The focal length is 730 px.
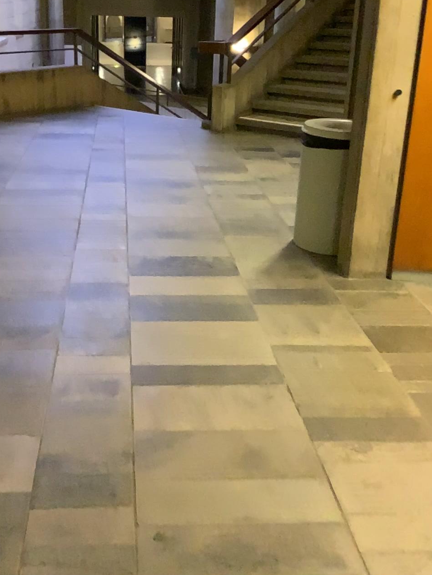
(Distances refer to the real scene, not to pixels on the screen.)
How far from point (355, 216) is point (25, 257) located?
5.94 ft

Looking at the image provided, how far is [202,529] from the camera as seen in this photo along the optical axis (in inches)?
82.3

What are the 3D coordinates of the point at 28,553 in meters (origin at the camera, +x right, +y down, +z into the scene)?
(-0.50, 0.70, 1.95)

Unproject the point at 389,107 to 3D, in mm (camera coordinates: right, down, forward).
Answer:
(866, -898, 3616)

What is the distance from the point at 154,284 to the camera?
3699mm

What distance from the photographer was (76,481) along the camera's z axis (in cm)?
224

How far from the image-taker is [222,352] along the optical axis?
3076 mm

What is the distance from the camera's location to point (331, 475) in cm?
237

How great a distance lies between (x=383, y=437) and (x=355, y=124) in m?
1.91

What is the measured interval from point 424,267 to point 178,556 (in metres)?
2.44

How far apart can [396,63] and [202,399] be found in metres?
1.94

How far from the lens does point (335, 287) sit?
3.82 m

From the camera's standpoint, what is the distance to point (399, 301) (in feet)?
12.1

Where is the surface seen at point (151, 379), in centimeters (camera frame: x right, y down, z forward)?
(-25, 35, 283)

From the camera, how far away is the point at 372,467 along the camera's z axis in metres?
2.42

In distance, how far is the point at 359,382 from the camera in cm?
291
